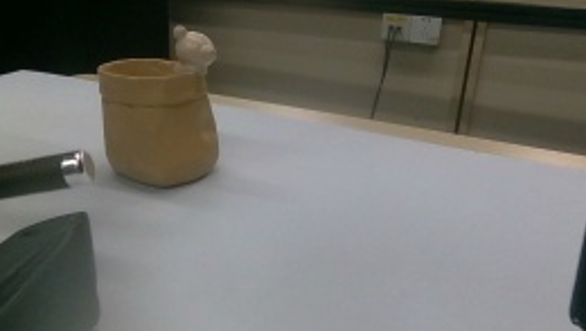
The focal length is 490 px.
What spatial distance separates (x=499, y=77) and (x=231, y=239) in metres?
1.347

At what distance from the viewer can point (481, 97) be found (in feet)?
4.839

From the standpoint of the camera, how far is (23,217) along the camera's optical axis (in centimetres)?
30.5

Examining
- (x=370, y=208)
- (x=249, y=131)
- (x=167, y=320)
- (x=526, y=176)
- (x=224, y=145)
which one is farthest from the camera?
(x=249, y=131)

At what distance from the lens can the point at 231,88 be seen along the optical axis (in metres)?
1.787

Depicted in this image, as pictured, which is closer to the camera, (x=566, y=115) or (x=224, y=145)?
(x=224, y=145)

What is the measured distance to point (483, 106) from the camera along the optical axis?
1483 millimetres

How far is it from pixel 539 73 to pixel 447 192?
1.219 m

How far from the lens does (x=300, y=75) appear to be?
166.2 cm

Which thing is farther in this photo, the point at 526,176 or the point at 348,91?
the point at 348,91

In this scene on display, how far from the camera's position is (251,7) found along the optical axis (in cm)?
164.5

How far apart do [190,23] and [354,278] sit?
5.408ft

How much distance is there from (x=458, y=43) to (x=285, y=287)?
4.420 ft

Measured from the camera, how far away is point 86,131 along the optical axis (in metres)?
0.451

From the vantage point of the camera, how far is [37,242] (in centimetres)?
6.8

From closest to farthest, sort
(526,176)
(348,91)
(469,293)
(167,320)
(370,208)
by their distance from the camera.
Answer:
1. (167,320)
2. (469,293)
3. (370,208)
4. (526,176)
5. (348,91)

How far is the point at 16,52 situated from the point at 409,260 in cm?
125.6

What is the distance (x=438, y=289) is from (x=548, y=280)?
62 mm

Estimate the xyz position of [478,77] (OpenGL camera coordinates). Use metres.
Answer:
(0.546, 0.256, -1.460)

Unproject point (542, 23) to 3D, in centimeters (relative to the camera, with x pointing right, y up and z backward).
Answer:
(66.3, 37.6, -132.8)

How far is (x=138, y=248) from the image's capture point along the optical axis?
10.79 inches

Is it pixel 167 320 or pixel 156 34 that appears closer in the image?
pixel 167 320

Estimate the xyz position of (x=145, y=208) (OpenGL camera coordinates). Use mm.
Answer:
(-97, -28, -319)
